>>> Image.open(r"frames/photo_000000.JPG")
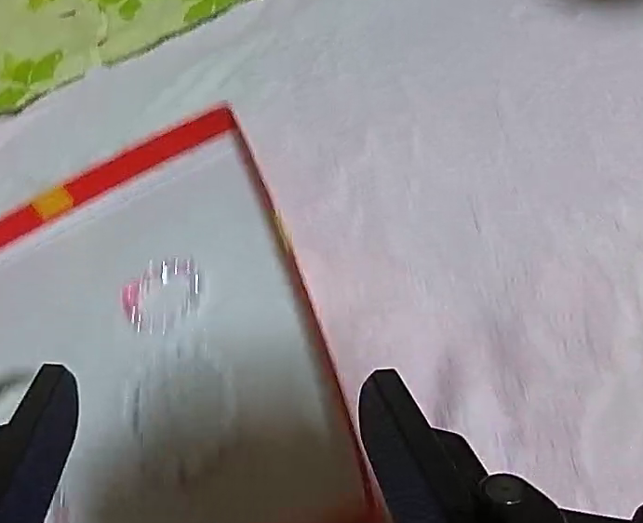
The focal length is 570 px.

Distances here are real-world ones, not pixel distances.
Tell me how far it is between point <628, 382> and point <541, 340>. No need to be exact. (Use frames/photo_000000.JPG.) ~43 mm
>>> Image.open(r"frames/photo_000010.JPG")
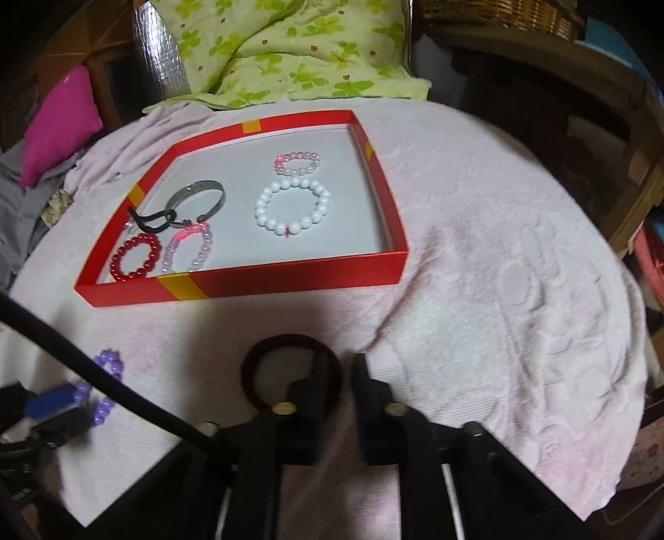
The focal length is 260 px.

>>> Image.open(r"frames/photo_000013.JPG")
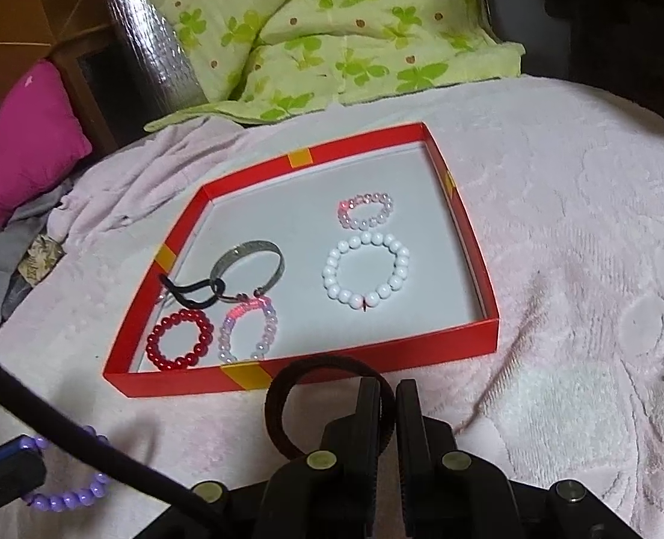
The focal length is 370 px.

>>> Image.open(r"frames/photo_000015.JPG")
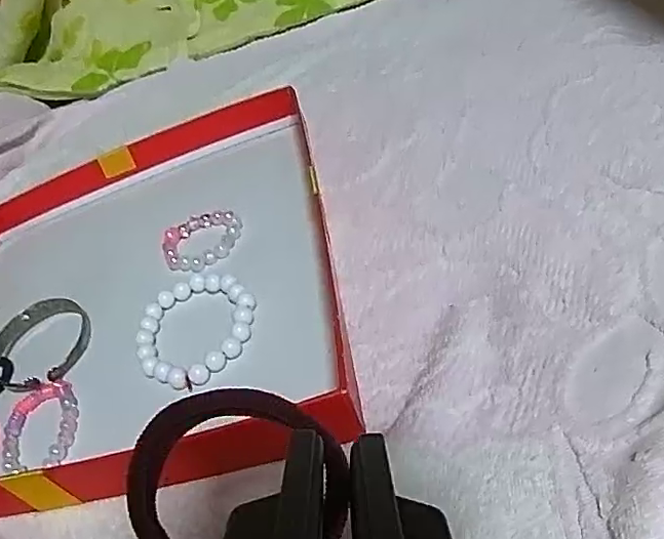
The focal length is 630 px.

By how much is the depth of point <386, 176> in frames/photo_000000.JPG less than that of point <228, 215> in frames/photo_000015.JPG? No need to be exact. 48 mm
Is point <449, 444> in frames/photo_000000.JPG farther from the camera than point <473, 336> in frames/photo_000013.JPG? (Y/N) N
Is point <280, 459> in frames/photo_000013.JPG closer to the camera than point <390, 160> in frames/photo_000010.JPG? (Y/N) Y
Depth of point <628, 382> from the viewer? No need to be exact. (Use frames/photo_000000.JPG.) ~199 mm
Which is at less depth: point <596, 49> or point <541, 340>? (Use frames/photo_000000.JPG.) point <541, 340>
